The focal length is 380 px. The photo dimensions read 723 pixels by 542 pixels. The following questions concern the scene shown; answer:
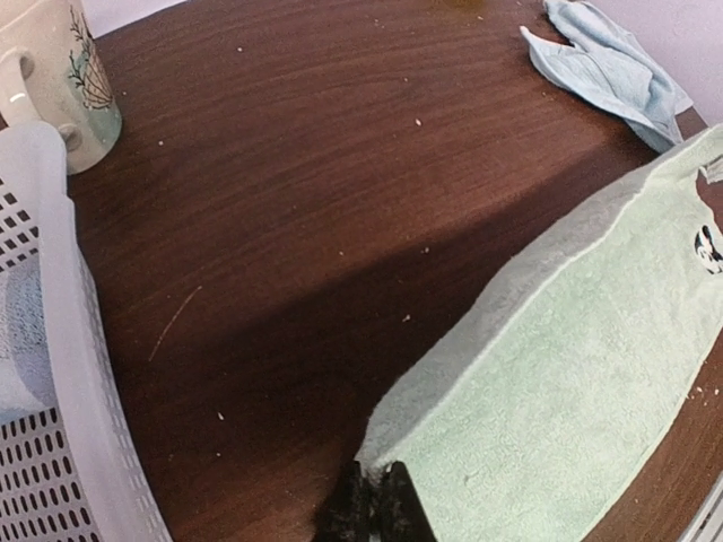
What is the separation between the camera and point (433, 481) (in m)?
0.190

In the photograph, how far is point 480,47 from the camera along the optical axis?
338 mm

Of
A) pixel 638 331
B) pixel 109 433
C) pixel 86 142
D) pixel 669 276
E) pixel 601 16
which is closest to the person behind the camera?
pixel 109 433

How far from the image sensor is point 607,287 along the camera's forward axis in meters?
0.251

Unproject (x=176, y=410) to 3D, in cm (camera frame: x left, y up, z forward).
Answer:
(10.9, -7.2, 18.6)

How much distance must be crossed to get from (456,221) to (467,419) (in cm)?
13.0

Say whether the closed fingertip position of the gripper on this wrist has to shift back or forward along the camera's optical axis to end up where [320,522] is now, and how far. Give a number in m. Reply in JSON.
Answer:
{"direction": "forward", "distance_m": 0.084}

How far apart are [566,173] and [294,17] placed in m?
0.303

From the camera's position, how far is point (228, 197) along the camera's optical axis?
9.28 inches

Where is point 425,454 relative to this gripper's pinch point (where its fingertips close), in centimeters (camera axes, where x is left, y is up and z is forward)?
(-2.9, -4.1, 10.0)

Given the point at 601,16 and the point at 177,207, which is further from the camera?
the point at 601,16

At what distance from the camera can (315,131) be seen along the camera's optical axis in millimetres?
264

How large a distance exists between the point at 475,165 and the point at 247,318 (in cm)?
19.7

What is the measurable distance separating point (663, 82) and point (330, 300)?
0.465 meters

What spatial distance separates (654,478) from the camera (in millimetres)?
208

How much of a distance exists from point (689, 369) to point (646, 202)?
0.162 m

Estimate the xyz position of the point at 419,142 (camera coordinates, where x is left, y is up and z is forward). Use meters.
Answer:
(-0.037, 0.106, 0.274)

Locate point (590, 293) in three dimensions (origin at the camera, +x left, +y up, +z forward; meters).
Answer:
(-0.160, -0.008, 0.246)

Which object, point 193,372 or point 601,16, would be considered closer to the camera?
point 193,372

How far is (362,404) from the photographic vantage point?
0.667 feet

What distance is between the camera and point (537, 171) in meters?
0.284

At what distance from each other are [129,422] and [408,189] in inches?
9.17

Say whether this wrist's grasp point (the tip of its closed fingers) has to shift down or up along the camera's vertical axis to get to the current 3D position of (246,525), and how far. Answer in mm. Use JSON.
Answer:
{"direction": "down", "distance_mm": 79}

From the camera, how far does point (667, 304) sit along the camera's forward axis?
257 millimetres

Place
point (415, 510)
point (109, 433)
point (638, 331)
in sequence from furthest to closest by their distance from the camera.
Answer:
point (638, 331) > point (109, 433) > point (415, 510)

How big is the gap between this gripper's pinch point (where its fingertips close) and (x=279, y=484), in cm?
11.6
